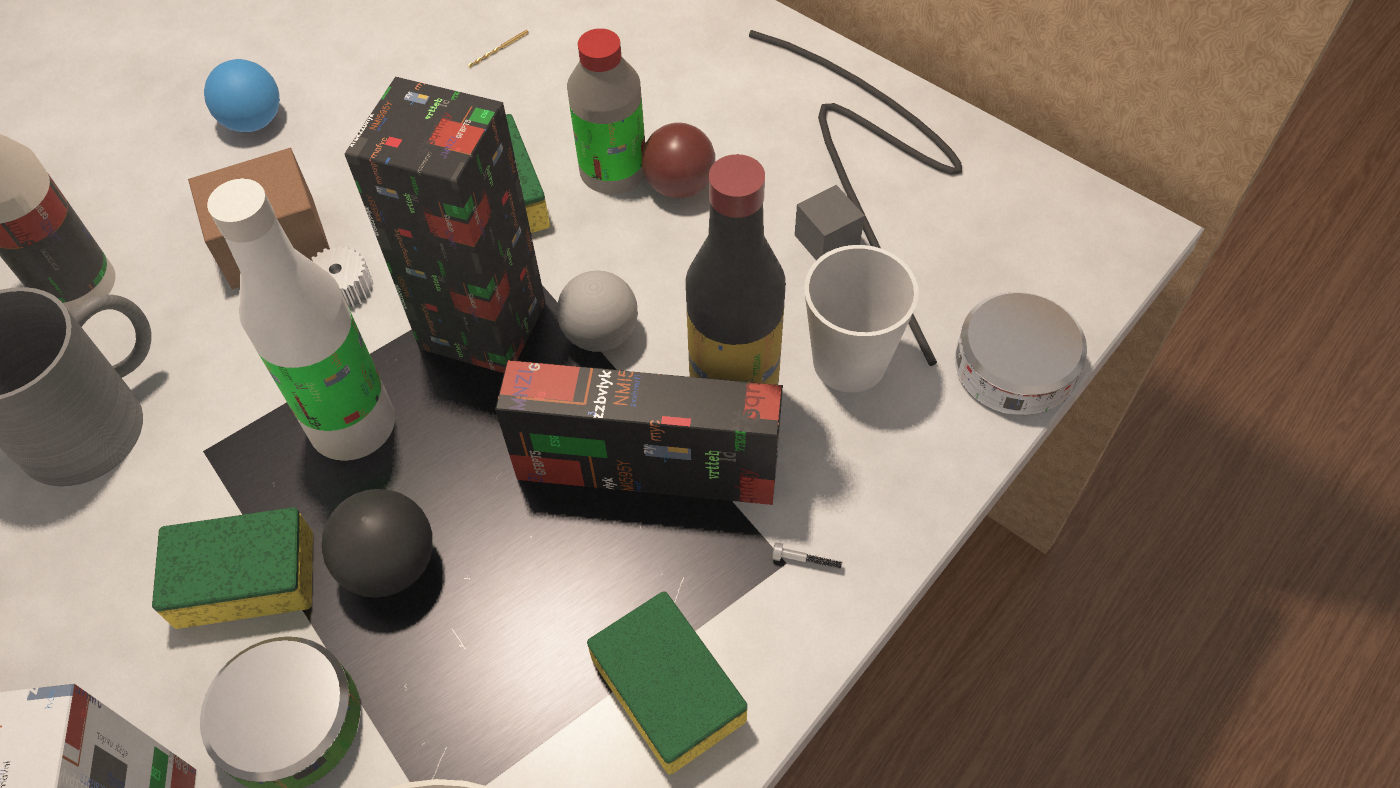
Input: Give me the depth of the bottle seen at [735, 282]. Roughly is fine. Spell it out.
Output: sixty-eight centimetres
Input: Compute the norm of the vector from the ball seen at [678, 160] to pixel [39, 389]. Roughly is fine. Spell it out.
Output: forty-five centimetres
Input: how far pixel [754, 369] from pixel [916, 634]
Roughly is fine. Spell it out.
Output: seventy-four centimetres
Input: How far into the scene is pixel [916, 634], counting from the camera? Roughly is fine. Spell it out.
Output: one hundred thirty-nine centimetres
Input: How far does pixel [701, 319] sit from the bottle seen at [735, 282]? Roughly is fine. Spell it out.
Output: four centimetres
Input: What's the length of the vector from pixel [152, 119] to pixel [1007, 127]? Roughly is fine. Spell it out.
Output: seventy centimetres
Input: Quick one: depth of the ball seen at [678, 160]? Roughly is fine. Spell it out.
Output: eighty-nine centimetres
Input: Can you tell how far pixel [1007, 127] is from the camera? Roughly is fine. Spell it out.
Output: ninety-seven centimetres
